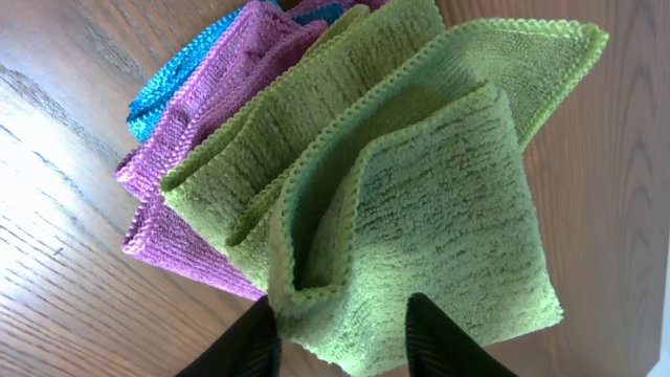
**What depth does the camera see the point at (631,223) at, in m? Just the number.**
0.550

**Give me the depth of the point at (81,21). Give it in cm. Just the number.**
16.4

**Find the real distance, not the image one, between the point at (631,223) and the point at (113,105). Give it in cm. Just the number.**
71.3

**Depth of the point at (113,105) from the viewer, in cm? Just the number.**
18.1

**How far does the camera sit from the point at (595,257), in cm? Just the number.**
53.1

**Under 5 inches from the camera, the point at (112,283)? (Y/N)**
N

